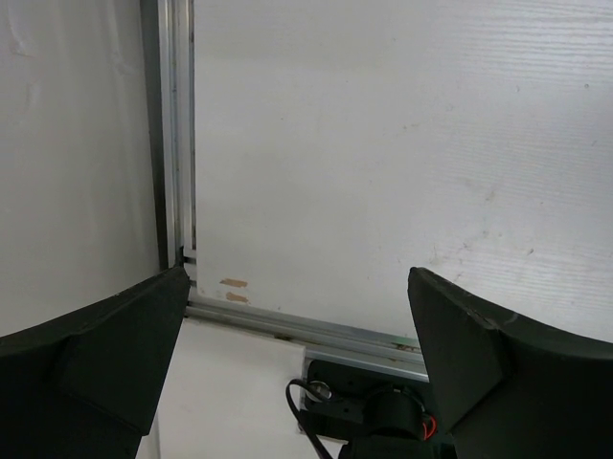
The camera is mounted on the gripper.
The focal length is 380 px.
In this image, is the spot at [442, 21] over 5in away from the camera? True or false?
true

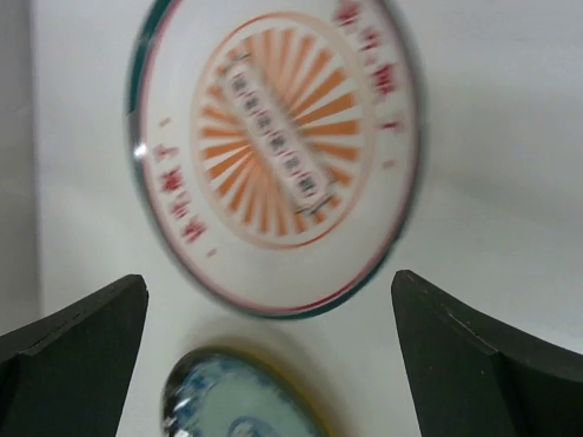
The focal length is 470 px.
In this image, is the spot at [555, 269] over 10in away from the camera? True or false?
false

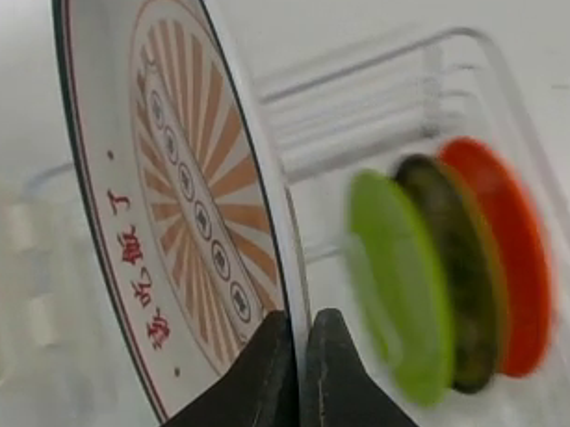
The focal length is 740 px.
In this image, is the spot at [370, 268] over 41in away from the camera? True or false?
false

